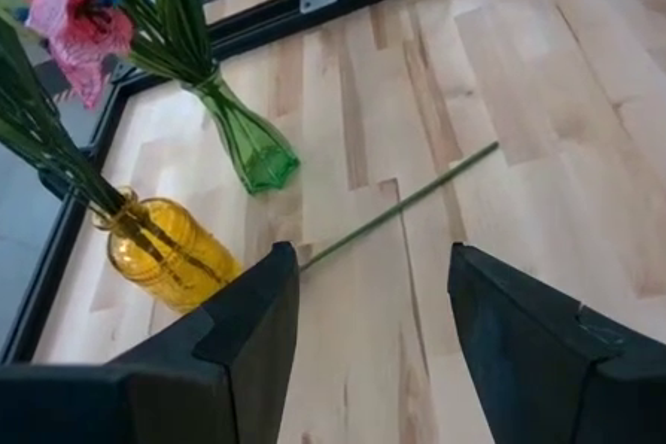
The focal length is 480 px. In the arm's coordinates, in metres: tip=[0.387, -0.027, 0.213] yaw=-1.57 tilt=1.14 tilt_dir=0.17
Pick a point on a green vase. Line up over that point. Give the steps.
Green vase: pixel (257, 145)
Spot straight below the gripper: below the picture
Gap right in the picture ≈ -0.145 m
Gap up in the picture ≈ 0.261 m
Picture right, in the arm's axes = (cos(yaw), sin(yaw)) = (cos(-1.57), sin(-1.57)) = (0.001, -1.000)
Picture up, in the arm's axes = (-sin(yaw), cos(yaw)) = (1.000, 0.001)
Move = gap right × picture right + gap up × picture up = -0.145 × (0.001, -1.000) + 0.261 × (1.000, 0.001) = (0.261, 0.145) m
Goal = tip + move = (0.387, -0.027) + (0.261, 0.145) = (0.648, 0.118) m
Length of the move = √(0.261² + 0.145²) = 0.299 m
Lined up before moving (within 0.02 m)? 0.299 ≥ 0.02, so no
